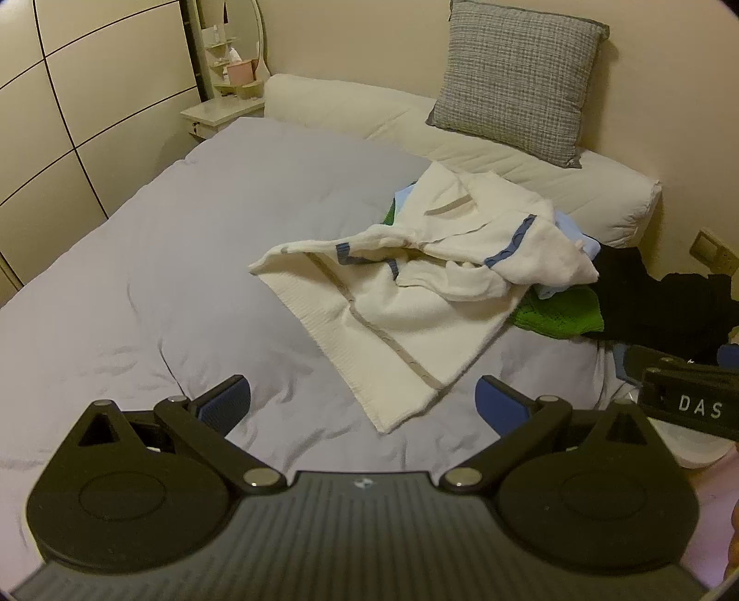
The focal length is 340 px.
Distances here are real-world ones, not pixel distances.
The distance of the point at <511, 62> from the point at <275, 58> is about 44.3 inches.
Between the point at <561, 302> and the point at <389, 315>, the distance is 12.8 inches.
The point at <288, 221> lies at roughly 30.6 inches from the camera.
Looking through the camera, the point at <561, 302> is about 22.2 inches away.
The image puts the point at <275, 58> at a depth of 49.0 inches.
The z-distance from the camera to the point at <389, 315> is 24.0 inches.
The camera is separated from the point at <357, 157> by 35.7 inches.
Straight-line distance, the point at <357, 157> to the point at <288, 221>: 11.8 inches.
